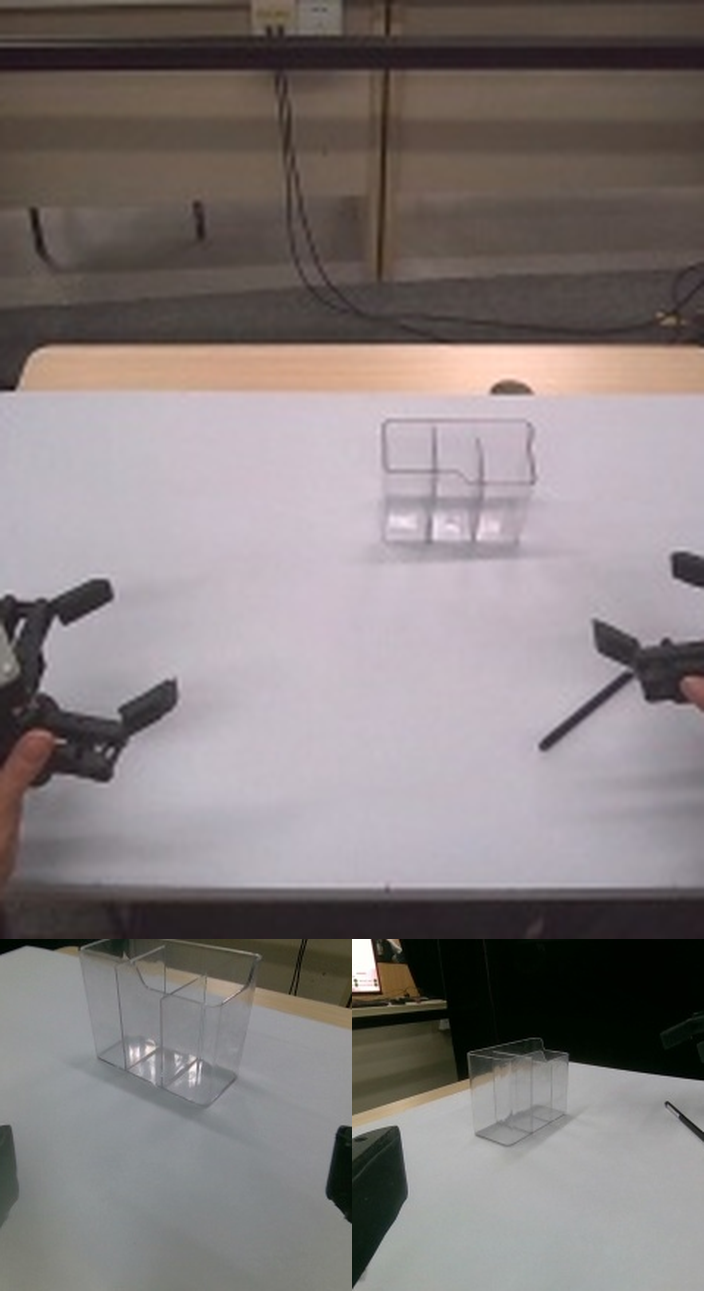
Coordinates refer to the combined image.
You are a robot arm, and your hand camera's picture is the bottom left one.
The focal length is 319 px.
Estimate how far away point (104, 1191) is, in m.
0.201
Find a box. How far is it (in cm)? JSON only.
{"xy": [167, 1018], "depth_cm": 22.0}
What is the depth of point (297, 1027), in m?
0.336
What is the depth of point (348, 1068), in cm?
28.2
